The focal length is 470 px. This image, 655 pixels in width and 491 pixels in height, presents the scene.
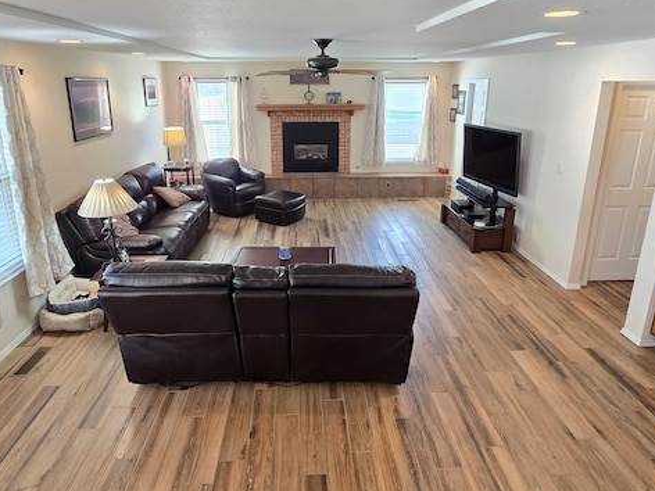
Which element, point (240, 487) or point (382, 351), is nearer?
point (240, 487)

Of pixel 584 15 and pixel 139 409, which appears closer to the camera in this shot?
pixel 584 15

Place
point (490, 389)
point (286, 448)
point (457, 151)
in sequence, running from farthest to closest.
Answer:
point (457, 151) > point (490, 389) > point (286, 448)

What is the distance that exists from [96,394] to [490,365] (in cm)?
295

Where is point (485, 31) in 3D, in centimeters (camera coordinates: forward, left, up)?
(290, -96, 131)

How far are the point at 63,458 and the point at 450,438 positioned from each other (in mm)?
2334

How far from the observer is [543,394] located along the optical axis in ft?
11.0

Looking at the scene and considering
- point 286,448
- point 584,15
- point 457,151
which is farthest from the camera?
point 457,151

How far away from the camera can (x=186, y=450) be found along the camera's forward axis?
9.27ft

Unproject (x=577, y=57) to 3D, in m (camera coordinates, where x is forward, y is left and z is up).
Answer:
(4.82, -2.54, 1.91)

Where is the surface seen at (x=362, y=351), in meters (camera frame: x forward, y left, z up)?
(3.25, -0.25, -0.74)

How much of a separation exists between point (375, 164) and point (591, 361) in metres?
6.03

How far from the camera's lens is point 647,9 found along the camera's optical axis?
6.68ft

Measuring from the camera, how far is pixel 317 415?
10.2ft

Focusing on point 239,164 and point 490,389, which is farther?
point 239,164

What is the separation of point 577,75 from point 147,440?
509 cm

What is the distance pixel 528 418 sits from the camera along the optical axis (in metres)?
3.11

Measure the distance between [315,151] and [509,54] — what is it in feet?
13.2

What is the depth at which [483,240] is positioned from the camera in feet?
20.2

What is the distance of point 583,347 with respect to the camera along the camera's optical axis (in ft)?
13.0

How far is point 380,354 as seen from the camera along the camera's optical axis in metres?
3.26

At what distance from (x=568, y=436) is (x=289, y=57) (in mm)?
5508

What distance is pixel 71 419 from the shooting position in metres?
3.05
